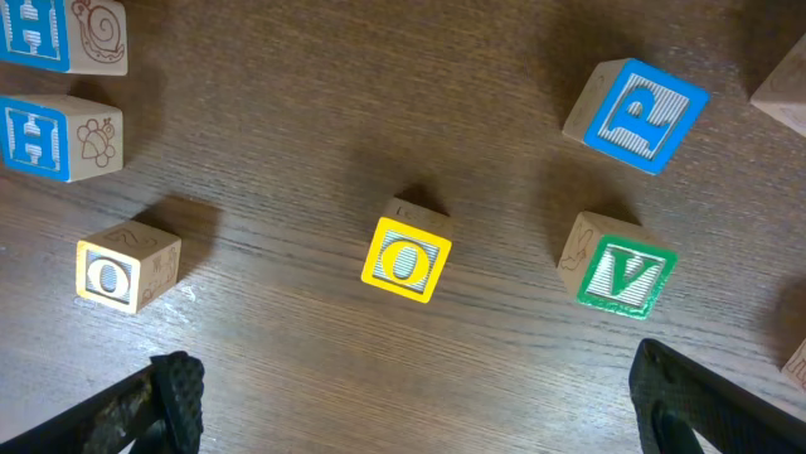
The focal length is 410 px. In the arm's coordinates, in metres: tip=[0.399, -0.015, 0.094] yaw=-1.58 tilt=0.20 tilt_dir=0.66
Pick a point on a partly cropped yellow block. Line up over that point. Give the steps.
Partly cropped yellow block: pixel (409, 247)
Spot straight below the gripper: (425, 259)
Error right in the image ≈ -0.006 m
Error up in the image ≈ 0.004 m
Image right, in the arm's axes = (cos(yaw), sin(yaw)) = (cos(-1.58), sin(-1.58)) = (-0.009, -1.000)
Image up, in the arm's axes = (-sin(yaw), cos(yaw)) = (1.000, -0.009)
Move = error right × image right + error up × image up = -0.006 × (-0.009, -1.000) + 0.004 × (1.000, -0.009) = (0.004, 0.006) m
New position = tip + move = (0.399, -0.015) + (0.004, 0.006) = (0.403, -0.009) m
Distance to move = √(0.004² + 0.006²) = 0.007 m
Lined up before moving (within 0.02 m)? 0.007 < 0.02, so yes
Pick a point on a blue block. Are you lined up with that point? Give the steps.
Blue block: pixel (34, 144)
Spot straight below the gripper: (425, 259)
Error right in the image ≈ -0.163 m
Error up in the image ≈ 0.041 m
Image right, in the arm's axes = (cos(yaw), sin(yaw)) = (cos(-1.58), sin(-1.58)) = (-0.009, -1.000)
Image up, in the arm's axes = (-sin(yaw), cos(yaw)) = (1.000, -0.009)
Move = error right × image right + error up × image up = -0.163 × (-0.009, -1.000) + 0.041 × (1.000, -0.009) = (0.042, 0.163) m
New position = tip + move = (0.399, -0.015) + (0.042, 0.163) = (0.441, 0.148) m
Distance to move = √(0.042² + 0.163²) = 0.168 m
Lined up (within 0.02 m)? 0.168 ≥ 0.02, so no
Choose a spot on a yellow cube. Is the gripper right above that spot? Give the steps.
Yellow cube: pixel (127, 256)
Spot straight below the gripper: (425, 259)
Error right in the image ≈ -0.133 m
Error up in the image ≈ -0.007 m
Image right, in the arm's axes = (cos(yaw), sin(yaw)) = (cos(-1.58), sin(-1.58)) = (-0.009, -1.000)
Image up, in the arm's axes = (-sin(yaw), cos(yaw)) = (1.000, -0.009)
Move = error right × image right + error up × image up = -0.133 × (-0.009, -1.000) + (-0.007) × (1.000, -0.009) = (-0.006, 0.133) m
New position = tip + move = (0.399, -0.015) + (-0.006, 0.133) = (0.393, 0.118) m
Distance to move = √((-0.006)² + 0.133²) = 0.133 m
Lined up (within 0.02 m)? 0.133 ≥ 0.02, so no
